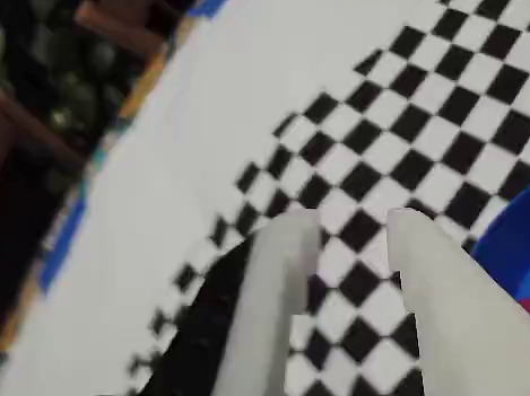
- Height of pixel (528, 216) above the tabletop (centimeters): 3
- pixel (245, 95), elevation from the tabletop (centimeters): 0
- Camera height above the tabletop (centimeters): 22
